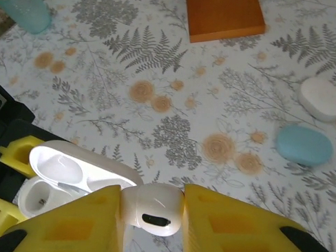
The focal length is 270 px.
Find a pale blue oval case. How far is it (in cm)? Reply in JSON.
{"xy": [304, 144], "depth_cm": 31.2}
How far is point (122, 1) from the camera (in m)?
0.551
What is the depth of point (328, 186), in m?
0.307
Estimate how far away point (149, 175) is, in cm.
36.0
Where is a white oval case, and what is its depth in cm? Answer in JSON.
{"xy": [324, 99], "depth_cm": 33.3}
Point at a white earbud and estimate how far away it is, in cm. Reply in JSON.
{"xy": [157, 206], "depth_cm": 8.5}
